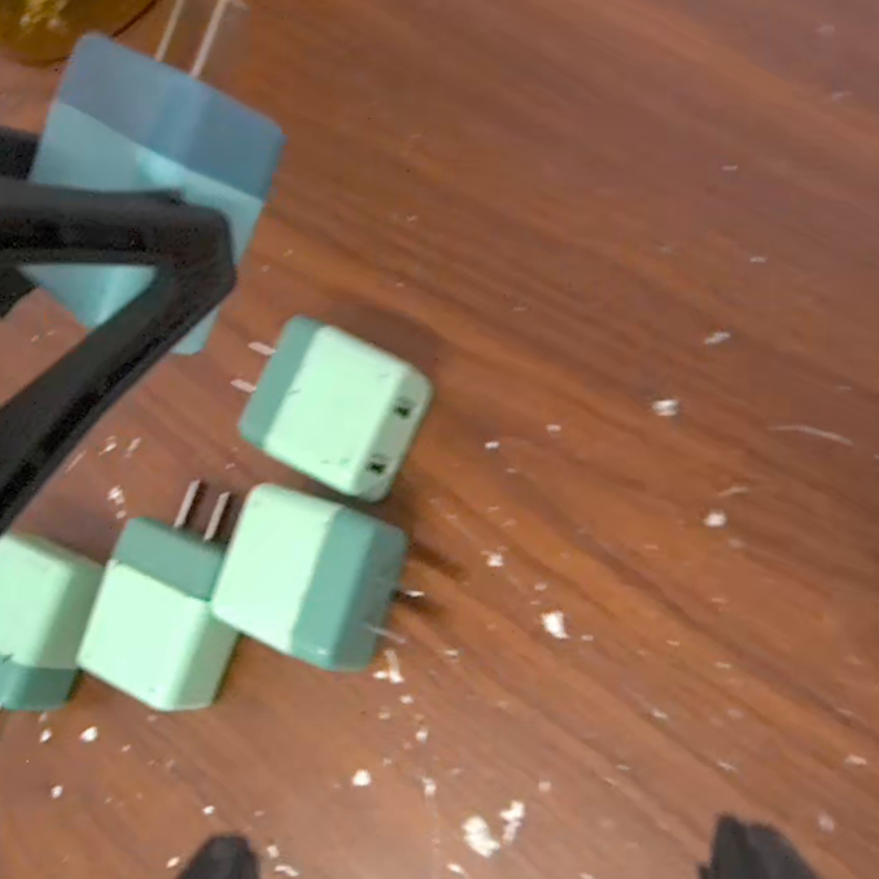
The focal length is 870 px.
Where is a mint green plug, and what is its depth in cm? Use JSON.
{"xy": [335, 407], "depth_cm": 27.4}
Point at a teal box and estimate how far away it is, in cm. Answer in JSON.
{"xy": [145, 127], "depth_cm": 16.1}
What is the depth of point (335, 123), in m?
0.348
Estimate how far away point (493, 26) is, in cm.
33.5
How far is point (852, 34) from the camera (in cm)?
28.1
